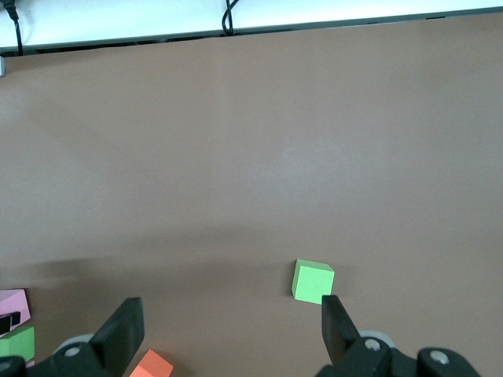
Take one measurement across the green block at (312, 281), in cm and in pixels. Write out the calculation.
Physical size ≈ 6.6 cm
Opposite edges: (294, 278), (331, 285)
Apparent size = √((331 − 294)² + (285 − 278)²) = 38 px
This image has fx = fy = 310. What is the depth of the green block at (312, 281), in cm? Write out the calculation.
Distance = focal length × physical size ÷ apparent size = 310 × 6.6 ÷ 38 = 53.8 cm
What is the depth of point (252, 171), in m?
0.59
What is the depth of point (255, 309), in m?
0.59
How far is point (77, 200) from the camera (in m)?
0.60
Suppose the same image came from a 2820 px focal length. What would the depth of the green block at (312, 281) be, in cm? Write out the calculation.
Distance = focal length × physical size ÷ apparent size = 2820 × 6.6 ÷ 38 = 489.8 cm
